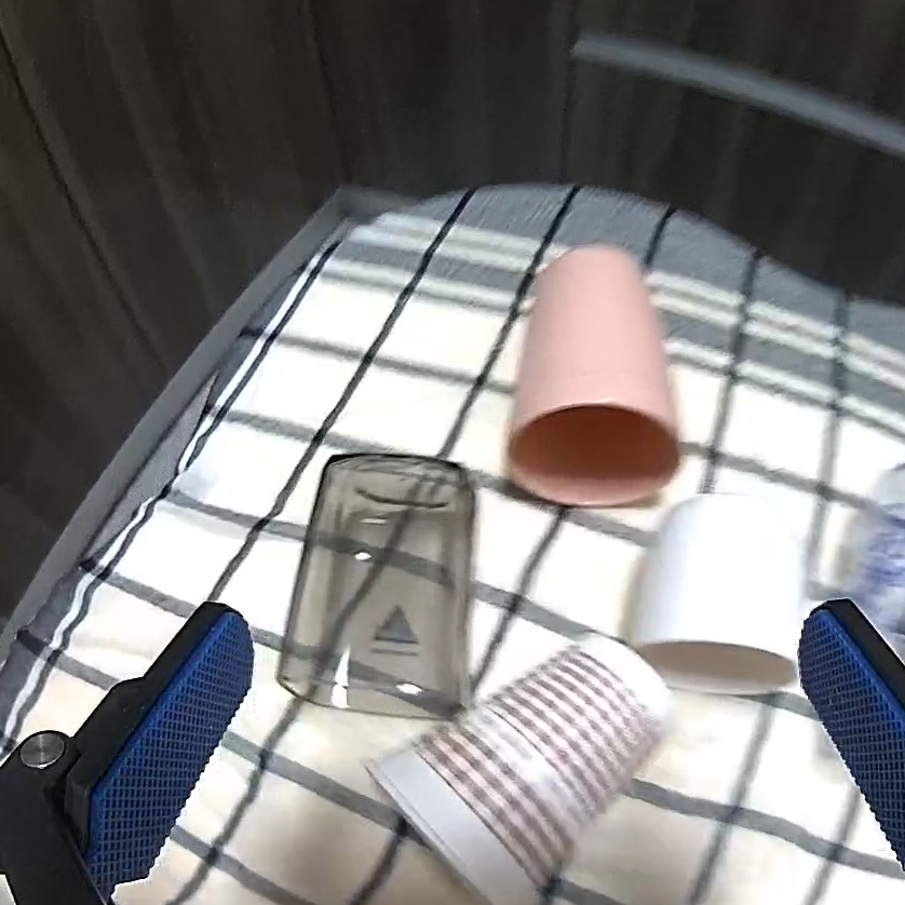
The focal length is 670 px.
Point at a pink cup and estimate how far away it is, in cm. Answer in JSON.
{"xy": [590, 448], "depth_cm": 29.6}
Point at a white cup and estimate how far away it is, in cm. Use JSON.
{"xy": [716, 619], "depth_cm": 20.5}
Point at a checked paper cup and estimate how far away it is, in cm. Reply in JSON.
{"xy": [505, 784], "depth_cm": 17.5}
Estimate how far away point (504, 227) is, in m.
0.40
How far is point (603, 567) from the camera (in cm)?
28.1
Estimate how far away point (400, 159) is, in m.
0.96
